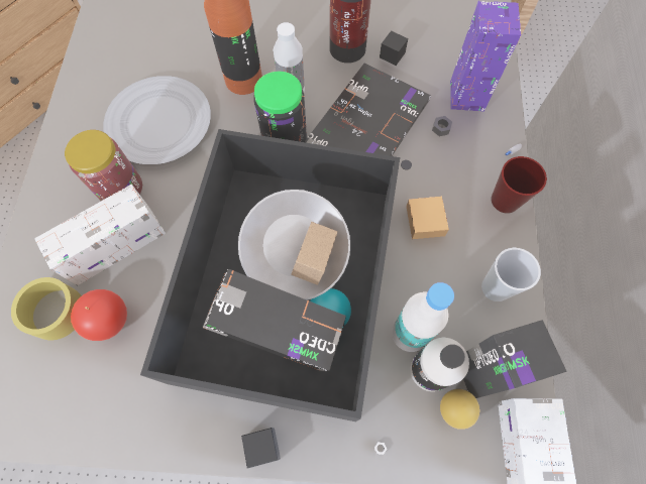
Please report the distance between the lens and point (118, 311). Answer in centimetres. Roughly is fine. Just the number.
76
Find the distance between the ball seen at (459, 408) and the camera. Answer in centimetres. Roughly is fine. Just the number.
70
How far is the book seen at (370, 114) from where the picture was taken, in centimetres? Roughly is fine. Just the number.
93
